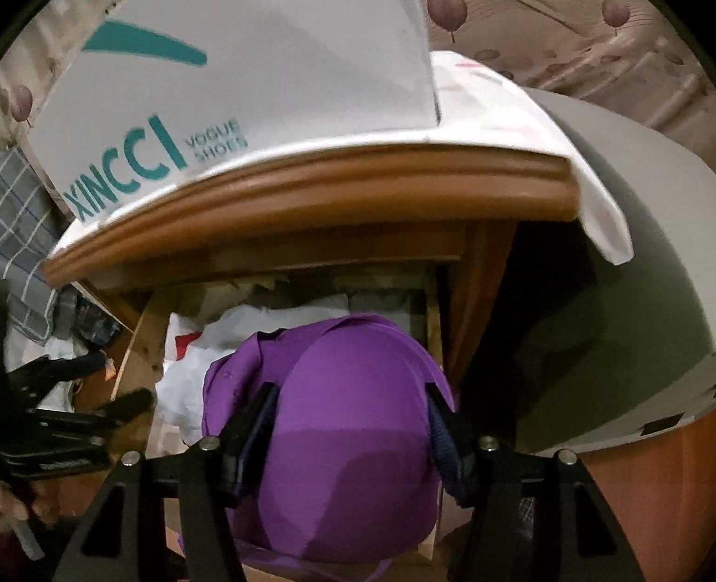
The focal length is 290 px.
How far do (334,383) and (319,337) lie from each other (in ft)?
0.085

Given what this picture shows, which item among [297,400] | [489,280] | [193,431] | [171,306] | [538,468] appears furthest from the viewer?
[171,306]

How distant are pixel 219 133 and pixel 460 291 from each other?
17.2 cm

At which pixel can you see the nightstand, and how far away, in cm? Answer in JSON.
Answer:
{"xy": [306, 185], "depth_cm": 9.9}

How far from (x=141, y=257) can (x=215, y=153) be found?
76mm

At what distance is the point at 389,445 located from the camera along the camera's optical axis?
0.085 m

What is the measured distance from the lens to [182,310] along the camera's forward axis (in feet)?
1.193

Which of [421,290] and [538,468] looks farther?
[421,290]

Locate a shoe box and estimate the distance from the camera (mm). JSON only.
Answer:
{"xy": [242, 82], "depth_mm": 84}

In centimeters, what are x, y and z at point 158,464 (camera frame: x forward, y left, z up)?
(6.1, 6.3, -5.4)

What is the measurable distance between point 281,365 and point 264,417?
0.101 feet

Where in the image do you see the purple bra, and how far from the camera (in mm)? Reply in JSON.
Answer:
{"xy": [348, 435], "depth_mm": 84}

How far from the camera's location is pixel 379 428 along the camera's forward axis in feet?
0.286

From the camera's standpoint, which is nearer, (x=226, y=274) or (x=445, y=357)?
(x=226, y=274)

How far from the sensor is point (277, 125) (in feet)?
0.328

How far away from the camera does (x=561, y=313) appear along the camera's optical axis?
23.6 cm

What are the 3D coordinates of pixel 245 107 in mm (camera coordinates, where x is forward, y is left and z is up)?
(94, 45, 77)

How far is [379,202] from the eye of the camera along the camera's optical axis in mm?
98

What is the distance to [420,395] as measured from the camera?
4.03 inches

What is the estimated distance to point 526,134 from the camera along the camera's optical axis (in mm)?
79
